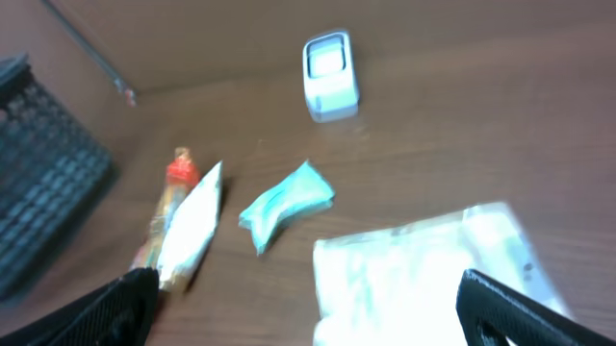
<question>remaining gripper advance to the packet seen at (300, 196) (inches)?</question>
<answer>12.6</answer>
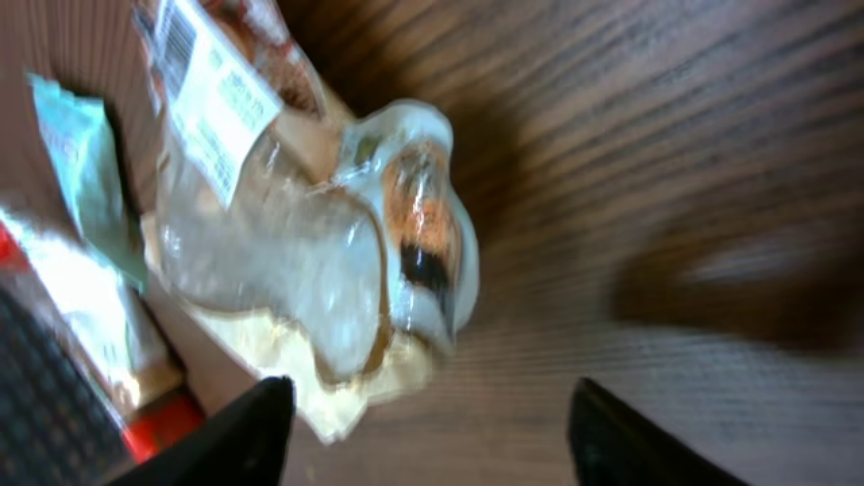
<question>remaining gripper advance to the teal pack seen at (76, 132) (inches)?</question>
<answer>6.6</answer>
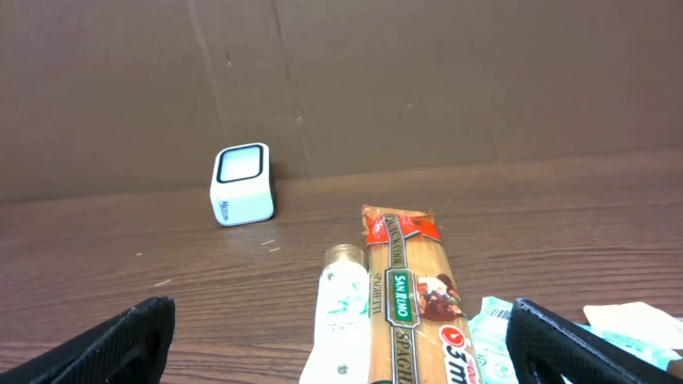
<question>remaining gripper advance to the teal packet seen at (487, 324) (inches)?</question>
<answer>5.5</answer>
